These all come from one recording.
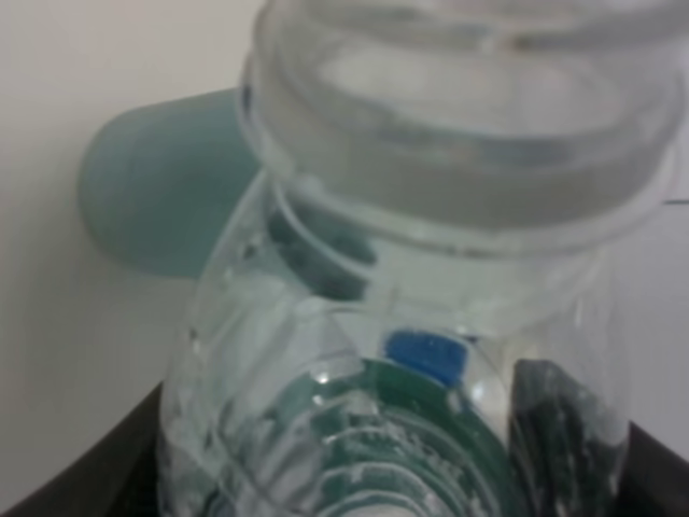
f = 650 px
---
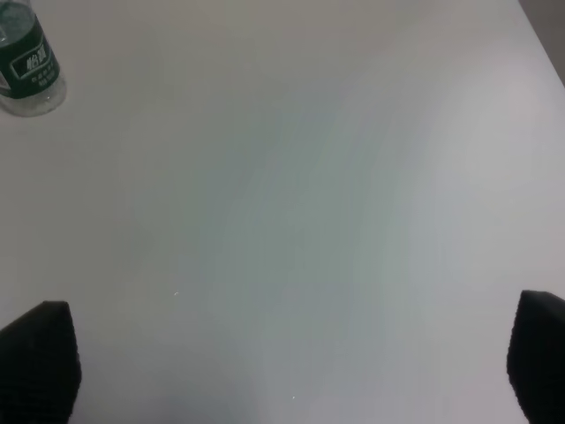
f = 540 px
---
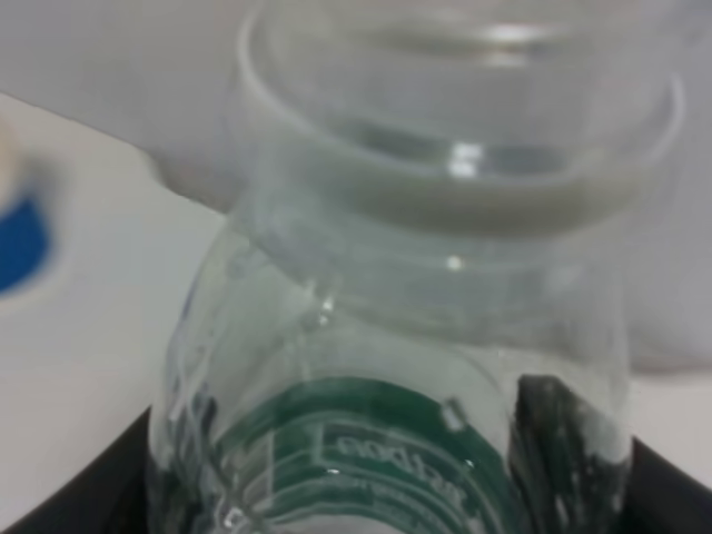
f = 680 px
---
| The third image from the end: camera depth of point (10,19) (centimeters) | 20.2 |
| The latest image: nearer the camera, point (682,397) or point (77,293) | point (682,397) |
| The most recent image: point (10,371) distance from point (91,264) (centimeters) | 6.9 |
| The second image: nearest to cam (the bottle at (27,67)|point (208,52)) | bottle at (27,67) |
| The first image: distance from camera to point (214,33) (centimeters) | 26.1 |
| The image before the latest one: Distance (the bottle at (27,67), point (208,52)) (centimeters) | 16.1 |
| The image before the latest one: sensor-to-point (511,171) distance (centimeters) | 42.3 |
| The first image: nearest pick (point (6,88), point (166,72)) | point (6,88) |
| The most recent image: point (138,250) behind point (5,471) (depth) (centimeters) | 7.7 |
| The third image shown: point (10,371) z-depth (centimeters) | 32.4 |
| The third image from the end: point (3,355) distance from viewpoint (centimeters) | 21.0 |
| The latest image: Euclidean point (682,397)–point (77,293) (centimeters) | 29.3 |
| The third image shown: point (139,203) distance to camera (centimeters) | 39.5 |
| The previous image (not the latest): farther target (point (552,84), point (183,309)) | point (552,84) |
